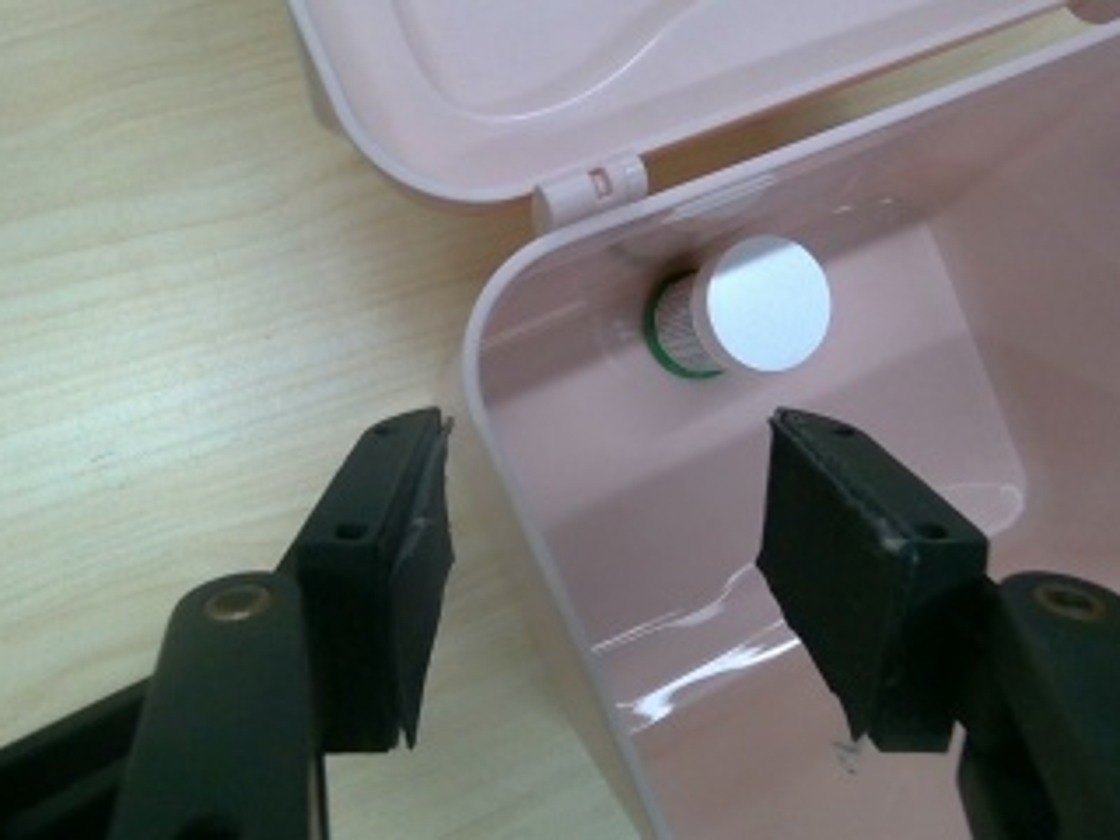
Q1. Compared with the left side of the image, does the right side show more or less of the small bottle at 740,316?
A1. more

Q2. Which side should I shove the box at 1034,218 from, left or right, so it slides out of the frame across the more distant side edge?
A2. right

